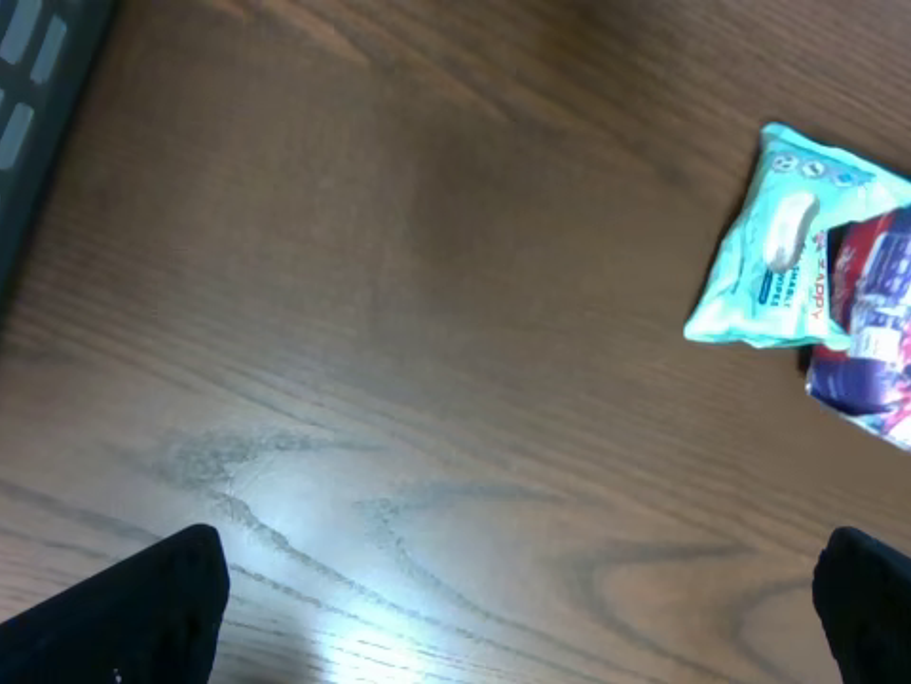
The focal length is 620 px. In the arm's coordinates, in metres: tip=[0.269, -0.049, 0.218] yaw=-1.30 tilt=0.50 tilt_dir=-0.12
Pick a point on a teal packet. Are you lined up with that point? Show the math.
Teal packet: pixel (817, 190)
Where the gripper would land: (426, 407)
Offset right in the image ≈ 0.200 m
Offset up in the image ≈ 0.117 m
Image right, in the arm's axes = (cos(yaw), sin(yaw)) = (cos(-1.30), sin(-1.30)) = (0.267, -0.964)
Image up, in the arm's axes = (-sin(yaw), cos(yaw)) = (0.964, 0.267)
Move = offset right · image right + offset up · image up = 0.200 · (0.267, -0.964) + 0.117 · (0.964, 0.267) = (0.166, -0.162) m
Goal = tip + move = (0.269, -0.049) + (0.166, -0.162) = (0.435, -0.211) m
Distance to move = √(0.166² + (-0.162)²) = 0.232 m
Lined up (within 0.02 m)? 0.232 ≥ 0.02, so no
